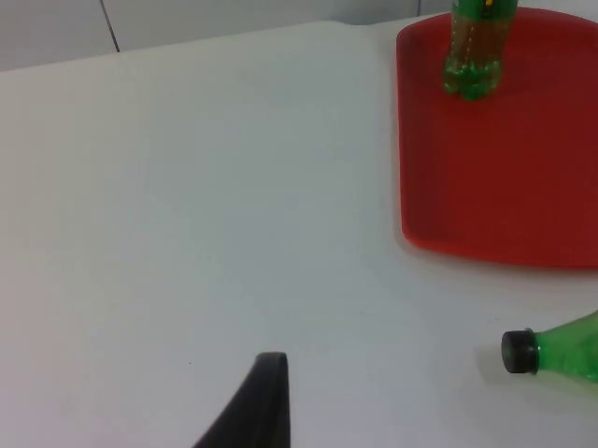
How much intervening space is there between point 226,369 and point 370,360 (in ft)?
0.357

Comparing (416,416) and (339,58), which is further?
(339,58)

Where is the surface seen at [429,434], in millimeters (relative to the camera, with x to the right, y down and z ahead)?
(87, 138, 396)

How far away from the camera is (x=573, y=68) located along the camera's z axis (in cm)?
65.1

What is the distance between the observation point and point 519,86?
0.635m

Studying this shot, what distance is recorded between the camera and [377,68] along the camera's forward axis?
67.2 centimetres

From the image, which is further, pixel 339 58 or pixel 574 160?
pixel 339 58

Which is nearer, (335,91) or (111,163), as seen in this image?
(111,163)

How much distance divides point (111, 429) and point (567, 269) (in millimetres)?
376

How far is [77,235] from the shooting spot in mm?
526

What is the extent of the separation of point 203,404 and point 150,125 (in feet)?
1.084

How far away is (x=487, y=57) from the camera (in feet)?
1.926

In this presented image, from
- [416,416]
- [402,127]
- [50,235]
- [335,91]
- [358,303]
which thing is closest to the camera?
[416,416]

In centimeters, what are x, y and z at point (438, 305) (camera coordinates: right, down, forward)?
(10.9, 5.7, 46.1)

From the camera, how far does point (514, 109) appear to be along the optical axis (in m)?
0.609

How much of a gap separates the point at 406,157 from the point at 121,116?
317 mm

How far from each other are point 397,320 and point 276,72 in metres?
0.358

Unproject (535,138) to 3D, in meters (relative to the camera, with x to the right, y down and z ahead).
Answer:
(0.233, -0.096, 0.578)

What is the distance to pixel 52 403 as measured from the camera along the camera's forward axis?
1.389 ft

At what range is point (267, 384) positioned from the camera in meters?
0.104

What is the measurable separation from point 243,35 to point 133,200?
296 millimetres

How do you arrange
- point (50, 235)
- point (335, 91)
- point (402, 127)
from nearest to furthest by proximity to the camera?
point (50, 235), point (402, 127), point (335, 91)

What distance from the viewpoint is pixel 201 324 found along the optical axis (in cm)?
46.0
